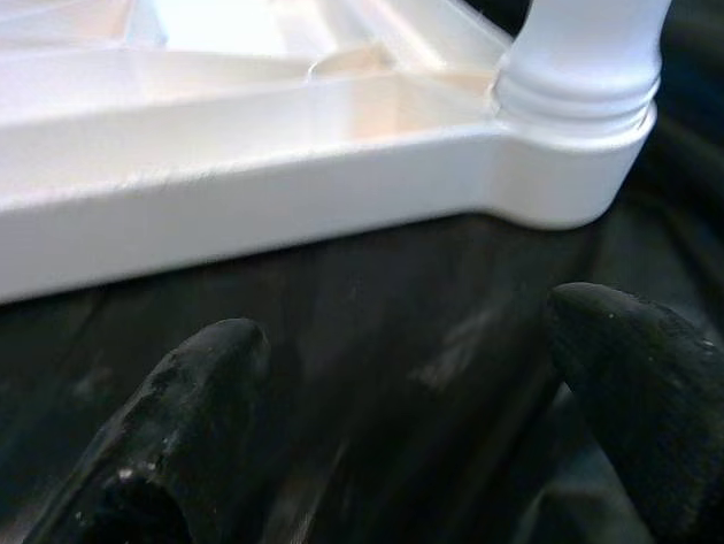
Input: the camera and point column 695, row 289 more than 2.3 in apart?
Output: Yep.
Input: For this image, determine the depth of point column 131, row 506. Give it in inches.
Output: Roughly 2.2 in.
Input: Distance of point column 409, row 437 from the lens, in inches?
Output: Looks like 4.5 in.
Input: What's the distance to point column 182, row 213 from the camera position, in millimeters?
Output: Around 137 mm.
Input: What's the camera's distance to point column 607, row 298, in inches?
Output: 3.2 in from the camera.
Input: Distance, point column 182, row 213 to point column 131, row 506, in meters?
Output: Around 0.097 m.
